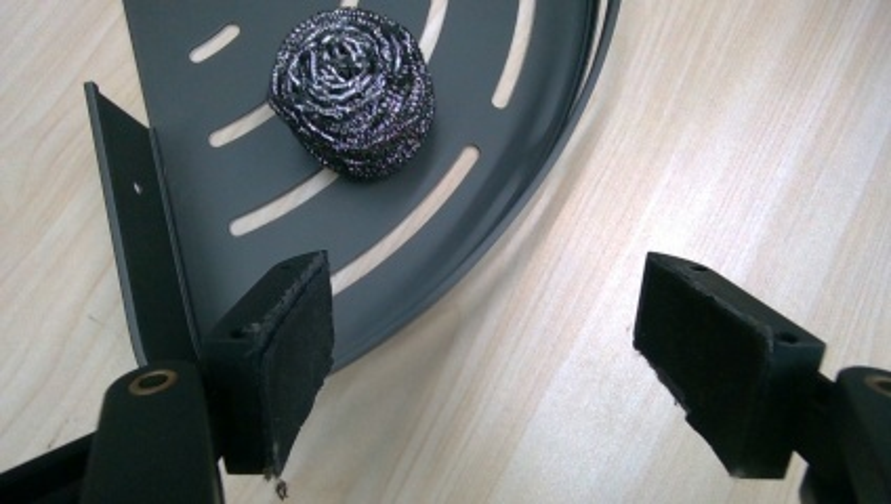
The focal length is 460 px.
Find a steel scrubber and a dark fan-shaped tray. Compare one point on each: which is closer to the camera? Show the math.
Steel scrubber: pixel (351, 89), depth ≈ 15.7 cm
Dark fan-shaped tray: pixel (261, 158), depth ≈ 19.5 cm
Comparison: 15.7 < 19.5
Closer: steel scrubber
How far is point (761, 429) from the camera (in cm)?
6.9
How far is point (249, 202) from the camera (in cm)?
19.2
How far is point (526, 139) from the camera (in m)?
0.199
